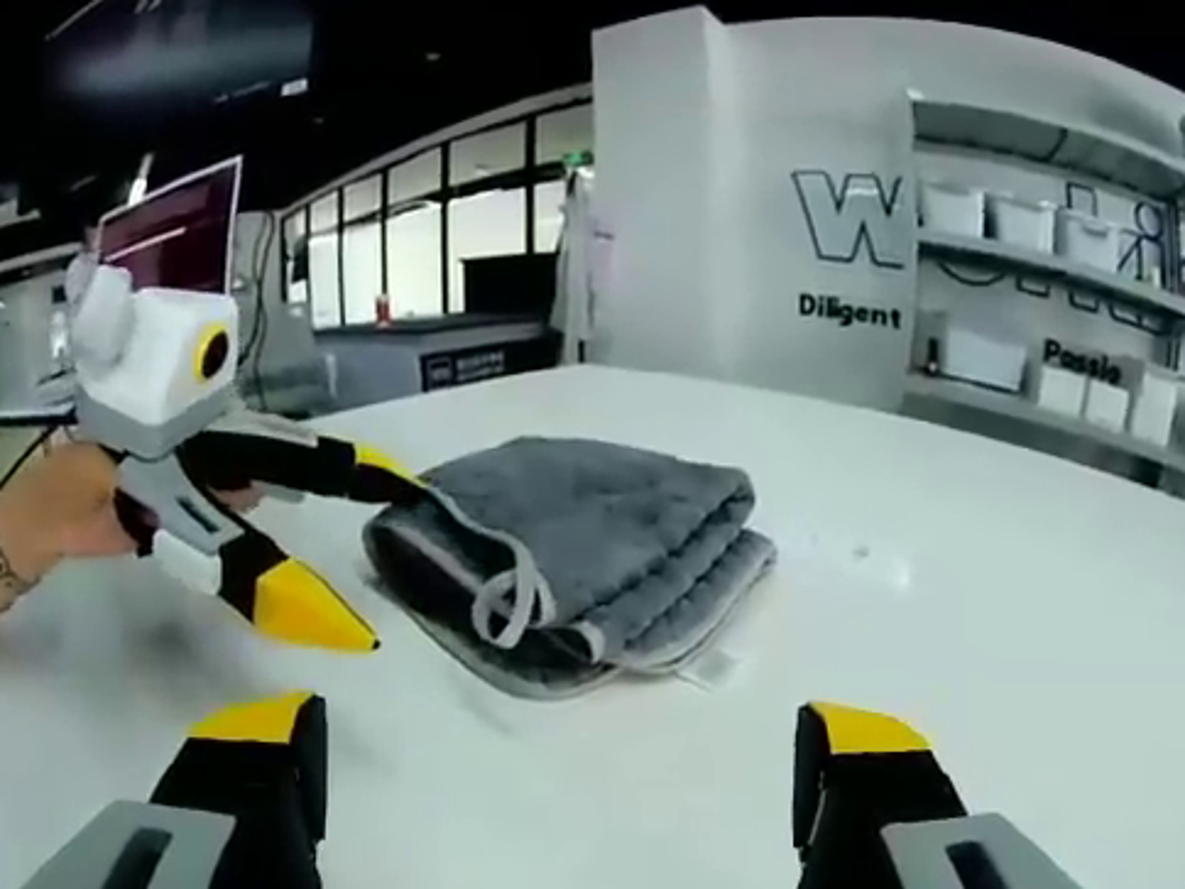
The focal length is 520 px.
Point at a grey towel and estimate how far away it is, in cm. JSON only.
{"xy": [564, 564], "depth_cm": 24.5}
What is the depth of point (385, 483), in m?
0.292
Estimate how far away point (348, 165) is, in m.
4.304
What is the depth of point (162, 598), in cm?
27.2
